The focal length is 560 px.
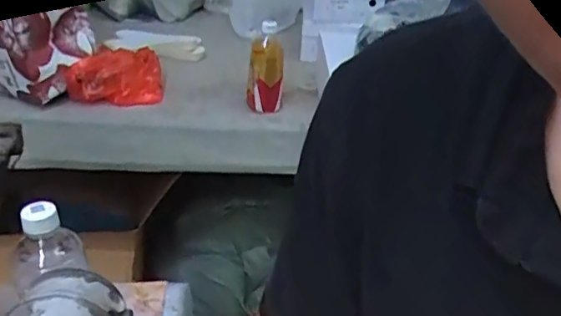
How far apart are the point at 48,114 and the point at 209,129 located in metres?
0.311

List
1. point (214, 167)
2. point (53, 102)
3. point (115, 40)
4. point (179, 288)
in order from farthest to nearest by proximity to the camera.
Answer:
1. point (115, 40)
2. point (214, 167)
3. point (53, 102)
4. point (179, 288)

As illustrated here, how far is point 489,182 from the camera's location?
0.727 feet

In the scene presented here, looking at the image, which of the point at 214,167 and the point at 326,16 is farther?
the point at 326,16

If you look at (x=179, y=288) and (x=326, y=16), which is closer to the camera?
(x=179, y=288)

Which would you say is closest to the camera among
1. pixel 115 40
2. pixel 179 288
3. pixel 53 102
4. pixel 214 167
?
pixel 179 288

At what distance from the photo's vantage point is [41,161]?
110.3 cm

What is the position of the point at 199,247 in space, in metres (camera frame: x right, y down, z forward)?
(-0.223, 0.244, 1.543)

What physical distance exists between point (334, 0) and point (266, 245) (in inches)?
24.90

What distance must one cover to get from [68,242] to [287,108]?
0.711 meters

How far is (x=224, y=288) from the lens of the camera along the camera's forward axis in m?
1.424

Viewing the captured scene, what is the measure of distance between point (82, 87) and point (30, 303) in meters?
0.690

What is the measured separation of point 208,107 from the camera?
118.2cm

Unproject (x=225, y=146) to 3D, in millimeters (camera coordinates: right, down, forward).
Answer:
(-117, -24, 1206)

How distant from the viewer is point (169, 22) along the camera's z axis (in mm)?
1512

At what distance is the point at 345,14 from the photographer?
136.2cm

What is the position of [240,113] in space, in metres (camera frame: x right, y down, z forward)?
(-0.089, -0.101, 1.270)

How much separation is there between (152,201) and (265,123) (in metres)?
0.340

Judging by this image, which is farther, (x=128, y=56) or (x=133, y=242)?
(x=133, y=242)

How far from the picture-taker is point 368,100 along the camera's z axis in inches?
12.00

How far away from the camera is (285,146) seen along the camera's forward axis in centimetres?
135.5

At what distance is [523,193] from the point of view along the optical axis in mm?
220

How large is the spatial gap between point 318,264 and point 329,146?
3.08 inches
